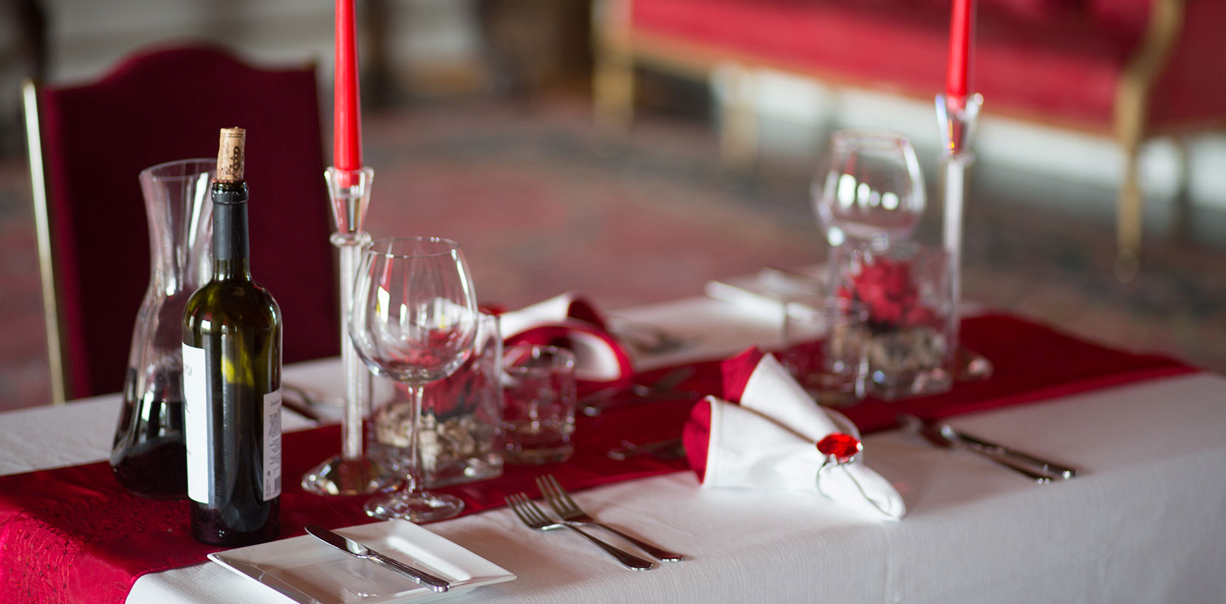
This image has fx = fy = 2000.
What distance is the silver candlestick holder at pixel (353, 368) from the camera at, in feet? No need to be exact. Tell me briefly.
Answer: Approximately 6 ft.
How far away does the empty wine glass at pixel (413, 343) sit from the point where this was shot, in feet? No need to be exact. Tell me briefly.
Answer: Somewhere near 5 ft.
Could you estimate how far the dark green wine bottle at pixel (230, 379) is from the camera, in feet? No need to be exact. Answer in a sentence.
Answer: It's roughly 5 ft from the lens.
